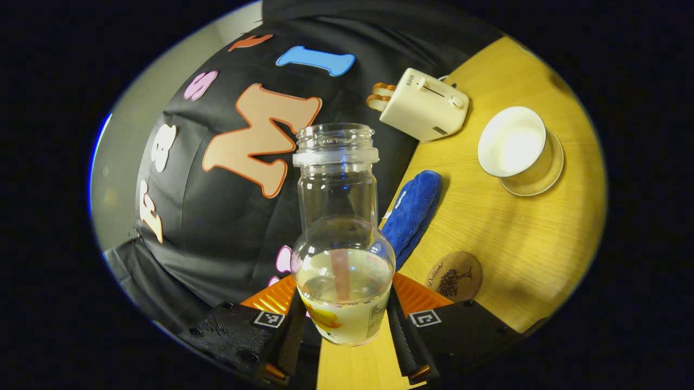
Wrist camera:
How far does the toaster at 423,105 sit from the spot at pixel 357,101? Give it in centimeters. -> Just about 27.1 cm.
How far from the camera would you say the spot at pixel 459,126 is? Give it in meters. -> It's 0.252 m away.
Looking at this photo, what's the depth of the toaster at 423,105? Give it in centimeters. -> The depth is 25.1 cm.
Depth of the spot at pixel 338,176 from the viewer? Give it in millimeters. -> Roughly 76 mm.
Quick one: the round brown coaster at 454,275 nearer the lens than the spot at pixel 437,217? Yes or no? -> Yes.
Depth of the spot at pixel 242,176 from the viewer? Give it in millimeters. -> Somewhere near 469 mm.
